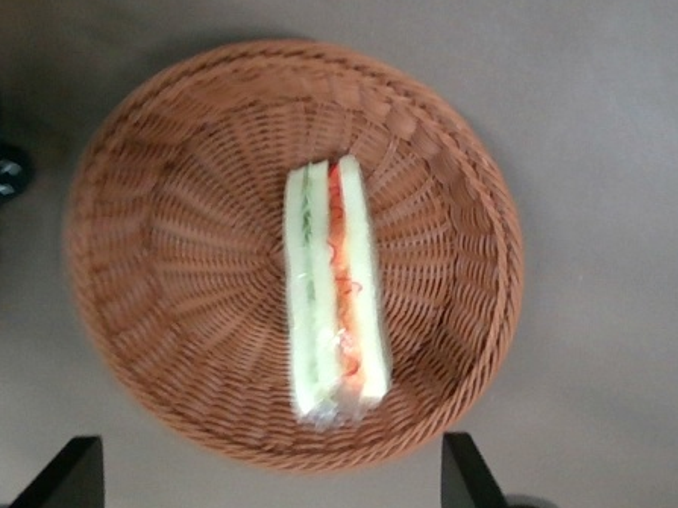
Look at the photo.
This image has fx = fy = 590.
1. Can you tell whether the basket is broader than 20cm?
yes
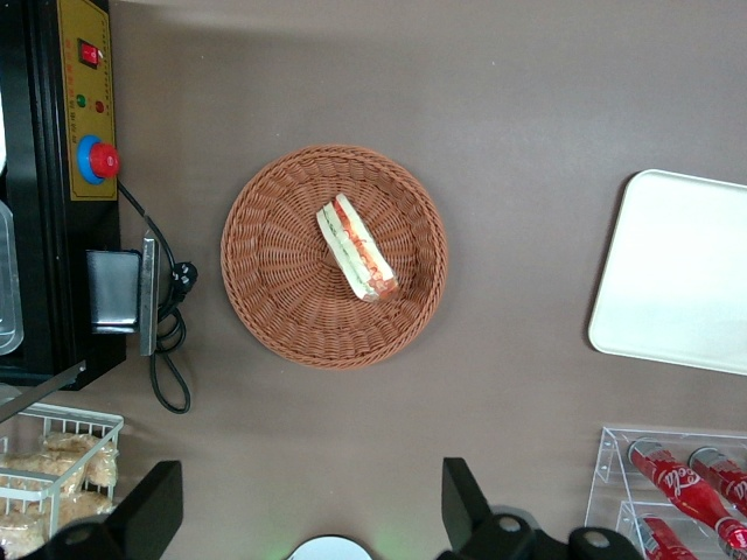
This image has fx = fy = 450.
2. Can you tell whether the round basket is broader than 45cm?
no
